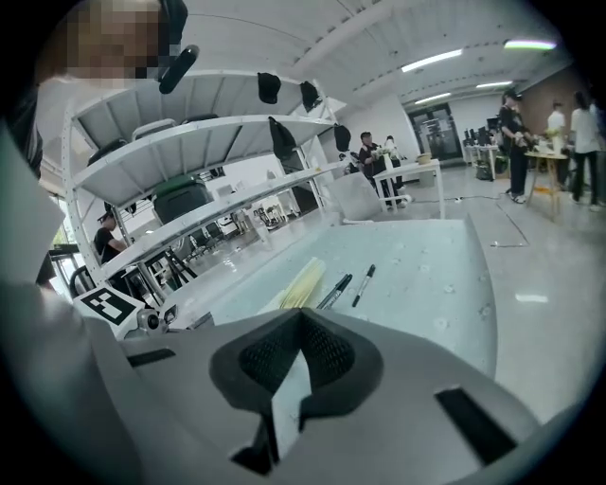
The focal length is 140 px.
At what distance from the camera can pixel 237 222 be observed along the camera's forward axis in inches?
188.45

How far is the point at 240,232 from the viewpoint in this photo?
4.844m

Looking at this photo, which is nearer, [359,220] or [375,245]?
[375,245]

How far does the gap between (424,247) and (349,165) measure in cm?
125.2

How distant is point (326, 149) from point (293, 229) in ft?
13.872

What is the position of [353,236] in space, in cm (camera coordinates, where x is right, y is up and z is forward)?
(21.4, 0.9, 59.8)

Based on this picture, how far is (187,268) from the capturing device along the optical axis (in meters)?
1.482

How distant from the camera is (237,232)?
4.837 m

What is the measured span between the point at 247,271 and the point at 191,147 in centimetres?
83.4

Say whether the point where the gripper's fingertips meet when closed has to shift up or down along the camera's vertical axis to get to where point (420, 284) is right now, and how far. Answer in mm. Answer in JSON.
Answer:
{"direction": "down", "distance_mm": 47}

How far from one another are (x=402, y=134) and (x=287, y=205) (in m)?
4.131

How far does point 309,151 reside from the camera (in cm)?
164.2

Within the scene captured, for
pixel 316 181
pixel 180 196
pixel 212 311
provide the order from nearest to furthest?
pixel 212 311
pixel 180 196
pixel 316 181

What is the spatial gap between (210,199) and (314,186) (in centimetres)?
142.4

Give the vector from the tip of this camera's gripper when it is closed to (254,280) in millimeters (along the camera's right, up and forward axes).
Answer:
(-202, -125, 461)

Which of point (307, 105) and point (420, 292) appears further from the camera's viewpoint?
point (307, 105)

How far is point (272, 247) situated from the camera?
88.5 cm

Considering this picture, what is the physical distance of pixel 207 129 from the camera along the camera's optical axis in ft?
1.772

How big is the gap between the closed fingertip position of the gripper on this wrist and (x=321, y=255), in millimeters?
466

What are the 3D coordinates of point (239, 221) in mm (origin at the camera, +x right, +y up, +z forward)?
(-2311, 610, 4802)

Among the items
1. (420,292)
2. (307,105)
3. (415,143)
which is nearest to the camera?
(420,292)

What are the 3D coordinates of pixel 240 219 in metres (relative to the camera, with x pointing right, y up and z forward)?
(-2.255, 0.681, 4.837)

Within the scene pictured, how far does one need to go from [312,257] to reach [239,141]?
999 millimetres

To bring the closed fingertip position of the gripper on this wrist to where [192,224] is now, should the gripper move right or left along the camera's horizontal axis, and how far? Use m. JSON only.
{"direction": "left", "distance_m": 0.476}

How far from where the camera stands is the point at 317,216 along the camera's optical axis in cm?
141.2

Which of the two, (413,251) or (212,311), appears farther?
(212,311)

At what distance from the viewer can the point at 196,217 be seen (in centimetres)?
53.0
